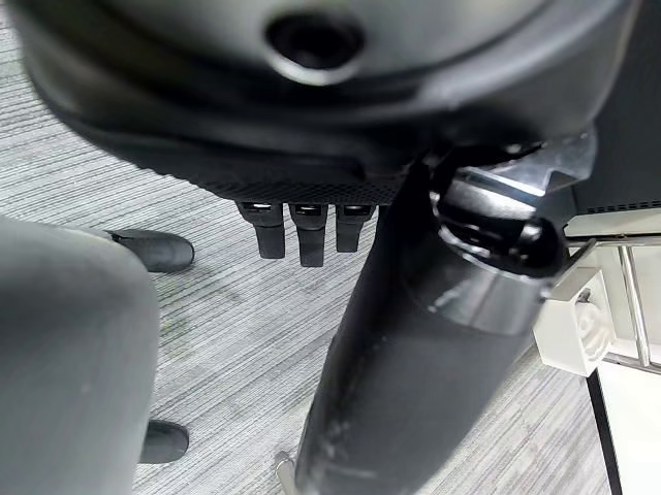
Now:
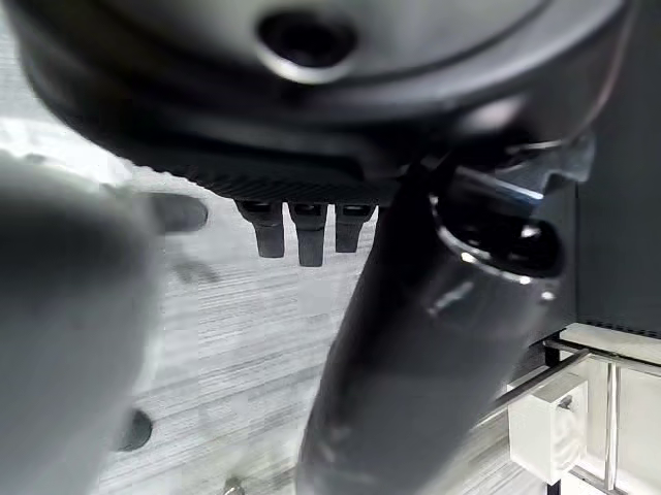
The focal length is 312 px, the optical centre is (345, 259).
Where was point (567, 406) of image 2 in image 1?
[587, 300]
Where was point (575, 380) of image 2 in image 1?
[589, 272]
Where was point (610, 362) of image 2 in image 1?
[620, 244]
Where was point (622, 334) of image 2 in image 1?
[625, 213]
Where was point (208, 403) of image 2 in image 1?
[234, 394]
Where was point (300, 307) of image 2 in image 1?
[293, 281]
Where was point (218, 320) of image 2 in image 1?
[216, 315]
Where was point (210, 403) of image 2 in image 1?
[236, 394]
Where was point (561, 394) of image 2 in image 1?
[577, 290]
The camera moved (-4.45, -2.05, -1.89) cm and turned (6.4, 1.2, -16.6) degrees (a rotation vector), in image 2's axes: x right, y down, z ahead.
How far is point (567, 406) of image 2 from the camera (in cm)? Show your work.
Match in image 1: (587, 300)
Lens distortion: small
Corrected for the turn = (587, 300) rotated by (-6.4, -1.2, 16.6) degrees = (558, 403)
Parallax in x = 558 - 567 = -9 px, too small to triangulate
Depth by eye ≈ 93.9 cm
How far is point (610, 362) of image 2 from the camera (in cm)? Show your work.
Match in image 1: (620, 244)
Lens distortion: small
Corrected for the turn = (620, 244) rotated by (-6.4, -1.2, 16.6) degrees = (601, 356)
Parallax in x = 601 - 610 = -9 px, too small to triangulate
Depth by eye ≈ 89.2 cm
